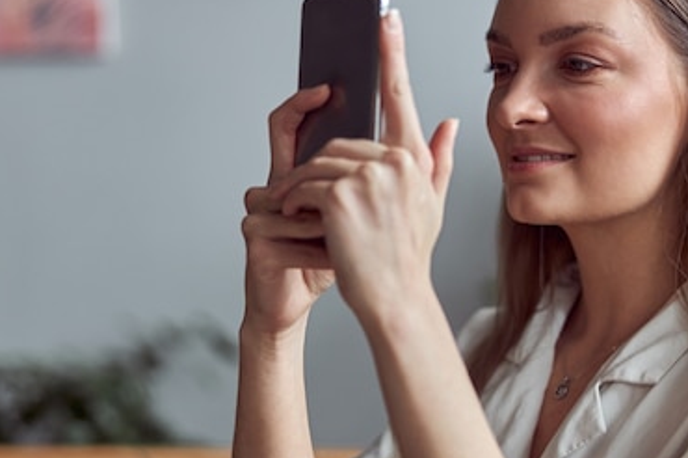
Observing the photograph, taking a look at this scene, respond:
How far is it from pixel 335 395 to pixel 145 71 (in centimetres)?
120

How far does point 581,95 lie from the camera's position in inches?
47.5

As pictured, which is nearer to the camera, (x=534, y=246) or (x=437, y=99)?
(x=534, y=246)

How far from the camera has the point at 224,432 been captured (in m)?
4.55

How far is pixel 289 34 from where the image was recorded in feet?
14.5

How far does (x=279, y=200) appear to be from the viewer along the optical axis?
1.12 meters

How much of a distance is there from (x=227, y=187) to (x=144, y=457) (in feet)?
5.44

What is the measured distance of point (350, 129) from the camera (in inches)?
42.7

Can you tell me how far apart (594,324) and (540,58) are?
0.33 metres

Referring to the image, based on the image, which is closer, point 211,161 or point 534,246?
point 534,246

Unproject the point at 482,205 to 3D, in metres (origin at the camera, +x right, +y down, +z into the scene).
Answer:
(0.43, -0.07, 4.22)

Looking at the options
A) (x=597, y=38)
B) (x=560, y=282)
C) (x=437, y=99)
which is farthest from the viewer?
(x=437, y=99)

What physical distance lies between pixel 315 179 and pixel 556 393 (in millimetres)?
509

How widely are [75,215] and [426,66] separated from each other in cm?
125

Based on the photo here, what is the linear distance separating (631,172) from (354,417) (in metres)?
3.28

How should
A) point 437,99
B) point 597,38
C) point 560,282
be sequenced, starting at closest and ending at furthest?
1. point 597,38
2. point 560,282
3. point 437,99

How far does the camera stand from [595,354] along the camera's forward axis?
4.60 ft

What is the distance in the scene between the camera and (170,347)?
450 centimetres

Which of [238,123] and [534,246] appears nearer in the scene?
[534,246]

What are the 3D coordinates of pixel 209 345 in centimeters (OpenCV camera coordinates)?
(-43, 37, 446)

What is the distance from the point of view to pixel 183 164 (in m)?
4.48

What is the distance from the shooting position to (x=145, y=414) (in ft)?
14.4

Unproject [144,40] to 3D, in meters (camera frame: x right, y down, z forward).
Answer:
(-0.64, -0.60, 4.46)
